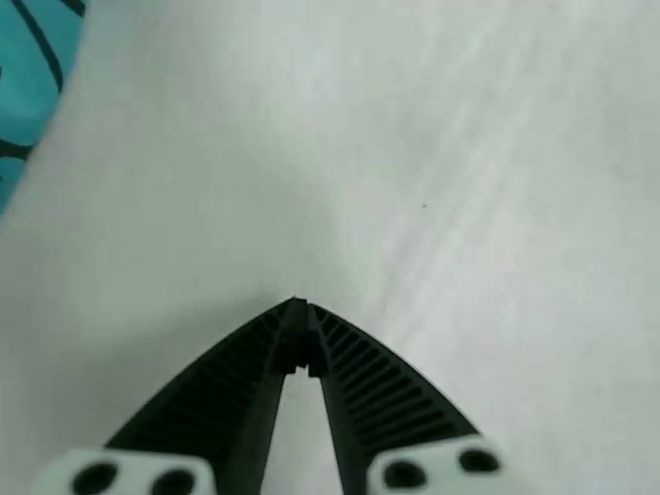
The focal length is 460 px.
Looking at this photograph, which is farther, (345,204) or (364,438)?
(345,204)

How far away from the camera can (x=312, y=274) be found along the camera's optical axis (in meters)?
0.134

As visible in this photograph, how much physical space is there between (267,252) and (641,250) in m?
0.101

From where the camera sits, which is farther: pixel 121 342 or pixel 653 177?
pixel 121 342

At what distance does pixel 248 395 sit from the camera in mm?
93

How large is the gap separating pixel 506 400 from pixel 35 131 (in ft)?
0.507

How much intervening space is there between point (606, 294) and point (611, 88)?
54 millimetres

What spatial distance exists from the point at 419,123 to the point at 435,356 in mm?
65

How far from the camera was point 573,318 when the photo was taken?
126 mm

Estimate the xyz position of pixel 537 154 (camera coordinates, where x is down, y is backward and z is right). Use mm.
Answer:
(-25, -124, 55)

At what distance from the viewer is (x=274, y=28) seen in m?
0.129

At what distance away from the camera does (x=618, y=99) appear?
120mm

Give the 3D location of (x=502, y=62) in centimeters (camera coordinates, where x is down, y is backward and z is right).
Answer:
(-4.9, -12.3, 4.6)

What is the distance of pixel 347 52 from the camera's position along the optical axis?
0.128 metres

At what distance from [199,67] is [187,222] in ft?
0.145

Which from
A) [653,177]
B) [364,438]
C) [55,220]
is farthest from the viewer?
[55,220]

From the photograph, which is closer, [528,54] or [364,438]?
[364,438]

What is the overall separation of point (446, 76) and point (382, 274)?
5.6 cm

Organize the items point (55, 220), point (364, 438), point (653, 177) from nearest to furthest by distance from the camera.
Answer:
point (364, 438), point (653, 177), point (55, 220)

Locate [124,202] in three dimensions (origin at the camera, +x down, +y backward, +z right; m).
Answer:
(-0.013, -0.139, -0.061)

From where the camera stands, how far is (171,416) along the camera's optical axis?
0.283ft

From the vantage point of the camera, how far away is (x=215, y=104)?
13.3 cm

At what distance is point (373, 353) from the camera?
4.10 inches
